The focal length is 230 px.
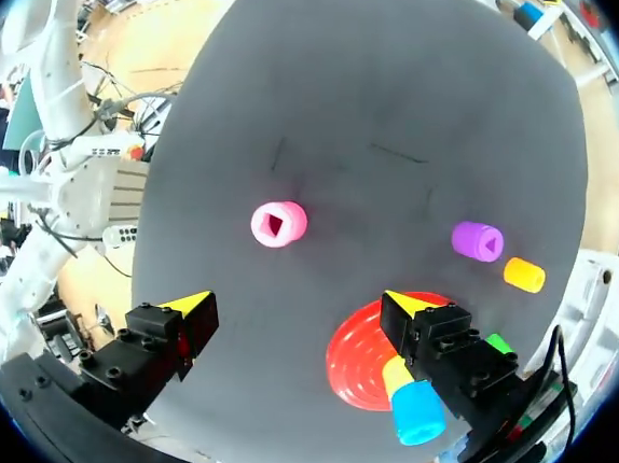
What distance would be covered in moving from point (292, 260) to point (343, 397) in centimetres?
18.7

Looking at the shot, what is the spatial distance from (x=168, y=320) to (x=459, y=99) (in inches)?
11.79

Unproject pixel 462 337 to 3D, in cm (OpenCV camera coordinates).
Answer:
(5.7, 4.1, 6.5)

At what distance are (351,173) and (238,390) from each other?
0.338 m

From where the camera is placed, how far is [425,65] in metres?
0.181

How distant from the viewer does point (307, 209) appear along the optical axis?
0.730 ft

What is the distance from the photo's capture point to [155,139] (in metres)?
0.627

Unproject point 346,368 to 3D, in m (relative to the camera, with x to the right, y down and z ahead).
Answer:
(0.041, 0.152, 0.216)

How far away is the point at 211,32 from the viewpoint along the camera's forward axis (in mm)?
218

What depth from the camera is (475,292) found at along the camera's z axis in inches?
7.86

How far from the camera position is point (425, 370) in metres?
0.064

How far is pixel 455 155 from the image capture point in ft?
0.622

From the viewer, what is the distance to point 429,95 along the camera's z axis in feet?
0.610

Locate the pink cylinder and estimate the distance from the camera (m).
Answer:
[278,224], 0.191 m

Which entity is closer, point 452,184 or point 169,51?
point 452,184

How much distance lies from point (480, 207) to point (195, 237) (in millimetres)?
324

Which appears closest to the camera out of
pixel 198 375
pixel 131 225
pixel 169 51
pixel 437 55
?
pixel 437 55
